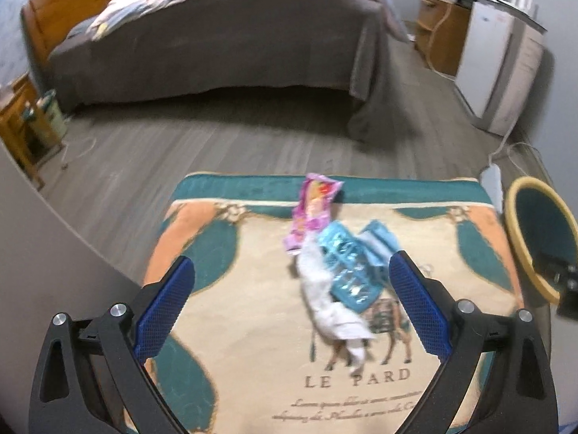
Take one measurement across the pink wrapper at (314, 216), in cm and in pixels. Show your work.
Physical size ≈ 4.5 cm
Opposite edges: (293, 209), (329, 222)
Apparent size = √((329 - 293)² + (222 - 209)²) = 38 px
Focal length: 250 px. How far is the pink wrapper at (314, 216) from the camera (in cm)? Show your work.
Depth = focal length × physical size / apparent size = 250 × 4.5 / 38 = 29.6 cm
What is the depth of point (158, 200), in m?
0.632
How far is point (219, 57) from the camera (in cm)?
72.6
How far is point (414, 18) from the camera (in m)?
2.190
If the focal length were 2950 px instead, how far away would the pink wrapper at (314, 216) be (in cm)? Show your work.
Depth = focal length × physical size / apparent size = 2950 × 4.5 / 38 = 349.3 cm
